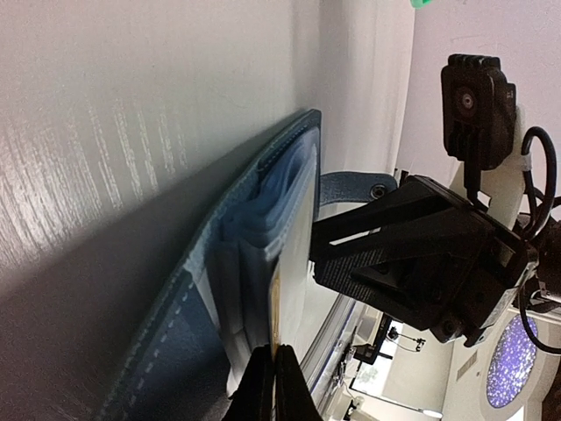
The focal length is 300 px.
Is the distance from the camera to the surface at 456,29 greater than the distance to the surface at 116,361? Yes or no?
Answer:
yes
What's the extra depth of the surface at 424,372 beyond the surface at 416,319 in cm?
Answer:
404 cm
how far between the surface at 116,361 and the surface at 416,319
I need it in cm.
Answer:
13 cm
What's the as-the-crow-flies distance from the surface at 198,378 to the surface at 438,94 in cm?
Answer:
69 cm
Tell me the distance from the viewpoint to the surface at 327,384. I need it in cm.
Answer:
60 cm
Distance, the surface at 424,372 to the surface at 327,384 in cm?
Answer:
503 cm
